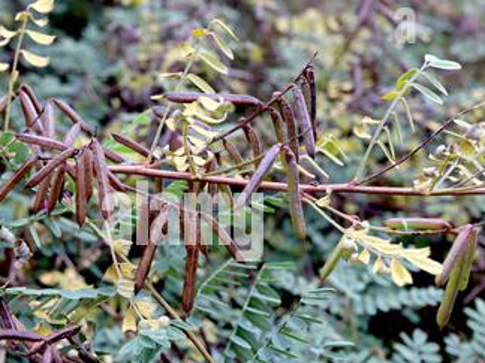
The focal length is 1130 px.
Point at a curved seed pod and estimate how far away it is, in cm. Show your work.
Position in the image: (213, 97)
Endpoints: (165, 94), (261, 102)
Size in pixels = √((261 - 165)² + (102 - 94)²) = 96 px
True size ≈ 4.4 cm
Depth = focal length × true size / size in pixels = 1130 × 4.4 / 96 = 51.8 cm
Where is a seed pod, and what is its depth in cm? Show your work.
Position in the image: (295, 194)
Endpoints: (289, 148), (303, 239)
Size in pixels = √((303 - 289)² + (239 - 148)²) = 92 px
True size ≈ 3.9 cm
Depth = focal length × true size / size in pixels = 1130 × 3.9 / 92 = 47.9 cm
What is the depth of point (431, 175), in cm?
48.8
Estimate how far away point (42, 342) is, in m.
0.47
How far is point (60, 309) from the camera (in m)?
0.53
